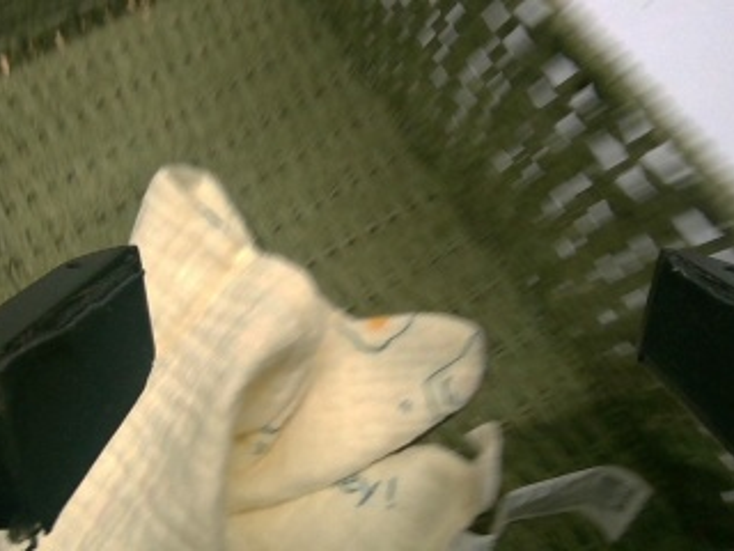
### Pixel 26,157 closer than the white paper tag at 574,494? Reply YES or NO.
NO

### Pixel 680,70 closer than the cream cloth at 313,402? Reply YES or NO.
NO

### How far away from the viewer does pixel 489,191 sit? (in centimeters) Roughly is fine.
around 20 cm

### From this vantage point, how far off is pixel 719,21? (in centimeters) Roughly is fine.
around 26 cm

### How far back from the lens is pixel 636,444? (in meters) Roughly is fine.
around 0.20 m

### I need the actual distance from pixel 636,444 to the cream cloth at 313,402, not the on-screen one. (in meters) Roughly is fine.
around 0.13 m

